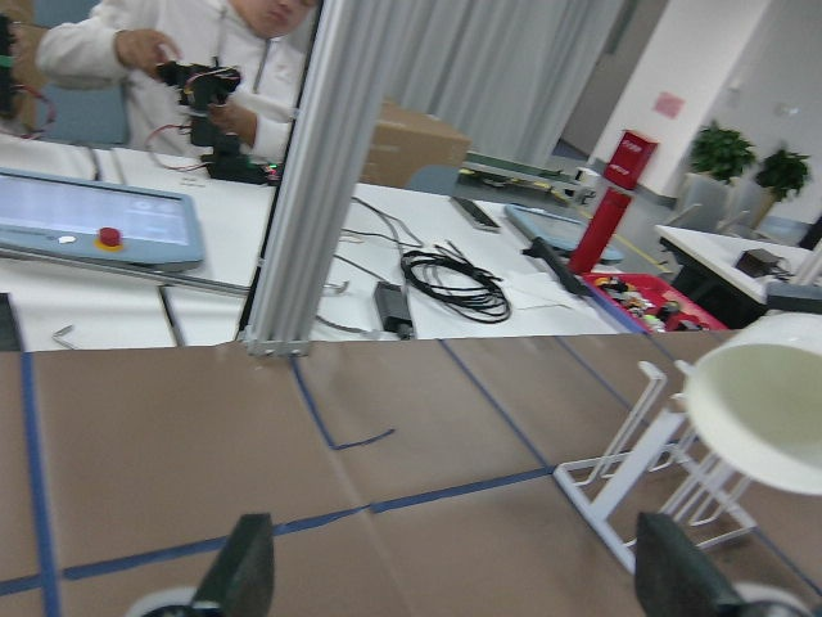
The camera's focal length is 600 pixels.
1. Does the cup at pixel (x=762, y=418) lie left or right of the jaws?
right
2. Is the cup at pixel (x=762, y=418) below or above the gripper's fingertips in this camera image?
above
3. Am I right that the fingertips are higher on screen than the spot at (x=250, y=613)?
yes
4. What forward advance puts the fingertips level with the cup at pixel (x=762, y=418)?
21.7 cm
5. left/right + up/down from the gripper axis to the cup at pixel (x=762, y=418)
right: 20.7 cm / down: 3.5 cm
